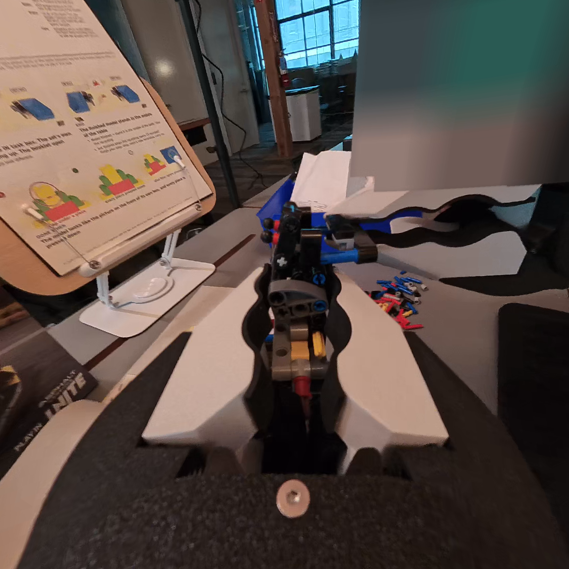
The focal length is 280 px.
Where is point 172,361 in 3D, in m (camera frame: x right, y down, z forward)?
(-0.033, 0.023, 0.083)

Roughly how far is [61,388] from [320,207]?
51.5 cm

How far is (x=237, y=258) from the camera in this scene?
0.622 metres

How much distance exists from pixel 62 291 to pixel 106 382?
0.132m

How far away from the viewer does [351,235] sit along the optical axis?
12.4cm

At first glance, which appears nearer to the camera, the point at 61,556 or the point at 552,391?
the point at 61,556

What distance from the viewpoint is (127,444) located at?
0.061 meters

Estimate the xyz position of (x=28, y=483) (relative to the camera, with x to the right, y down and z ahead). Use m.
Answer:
(-0.246, 0.193, 0.271)

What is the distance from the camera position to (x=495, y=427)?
6.1cm

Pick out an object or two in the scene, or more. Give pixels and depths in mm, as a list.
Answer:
- lego model (298, 317): 126 mm
- table (452, 317): 371 mm

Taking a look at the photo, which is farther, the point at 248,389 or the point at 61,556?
the point at 248,389

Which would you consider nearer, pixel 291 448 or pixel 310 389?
pixel 310 389

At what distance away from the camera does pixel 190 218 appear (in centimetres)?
50.7

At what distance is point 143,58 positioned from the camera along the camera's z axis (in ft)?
12.888

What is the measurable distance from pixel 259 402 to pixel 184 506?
0.091 feet

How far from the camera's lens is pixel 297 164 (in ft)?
12.985

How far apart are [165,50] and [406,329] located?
17.321ft

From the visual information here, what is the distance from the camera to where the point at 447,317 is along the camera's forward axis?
37.3cm
